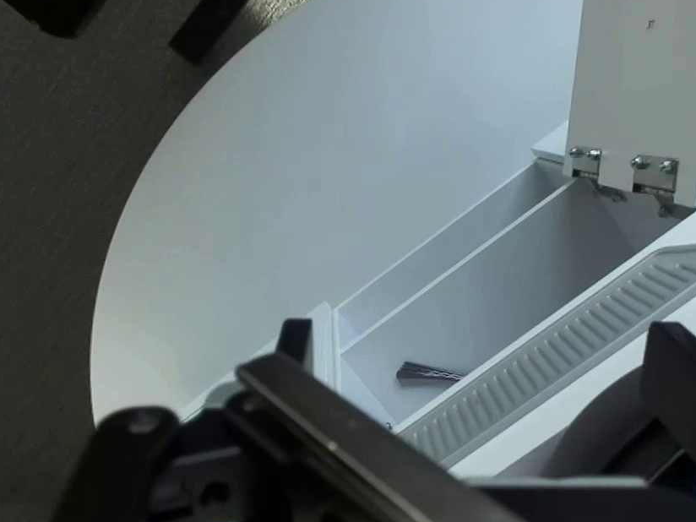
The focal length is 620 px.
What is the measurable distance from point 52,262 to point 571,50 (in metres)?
1.23

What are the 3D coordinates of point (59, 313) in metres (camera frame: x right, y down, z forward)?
(-0.670, 0.123, 1.461)

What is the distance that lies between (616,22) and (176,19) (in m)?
1.11

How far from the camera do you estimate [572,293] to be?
1.626ft

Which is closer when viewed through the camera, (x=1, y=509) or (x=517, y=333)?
(x=517, y=333)

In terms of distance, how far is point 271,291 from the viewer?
68.1cm

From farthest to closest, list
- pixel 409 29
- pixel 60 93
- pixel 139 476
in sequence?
1. pixel 60 93
2. pixel 409 29
3. pixel 139 476

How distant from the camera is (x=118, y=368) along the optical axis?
0.70m

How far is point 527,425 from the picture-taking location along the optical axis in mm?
249

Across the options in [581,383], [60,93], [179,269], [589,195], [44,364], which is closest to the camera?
[581,383]

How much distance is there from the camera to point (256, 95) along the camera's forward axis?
630 mm

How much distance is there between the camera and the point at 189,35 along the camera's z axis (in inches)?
49.33

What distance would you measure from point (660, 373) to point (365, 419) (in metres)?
0.09

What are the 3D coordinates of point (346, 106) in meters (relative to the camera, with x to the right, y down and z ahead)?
(-0.001, -0.158, 0.635)

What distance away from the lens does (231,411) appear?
0.360 feet

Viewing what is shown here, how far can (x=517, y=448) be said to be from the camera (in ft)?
0.78

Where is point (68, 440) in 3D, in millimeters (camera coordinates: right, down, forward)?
(-680, 438, 1535)

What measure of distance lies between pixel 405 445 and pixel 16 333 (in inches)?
62.60

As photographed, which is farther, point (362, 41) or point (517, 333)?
point (362, 41)

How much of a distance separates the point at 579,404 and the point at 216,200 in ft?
1.61

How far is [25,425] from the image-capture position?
4.999ft

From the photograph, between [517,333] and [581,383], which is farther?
[517,333]

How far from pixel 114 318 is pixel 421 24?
0.45 metres
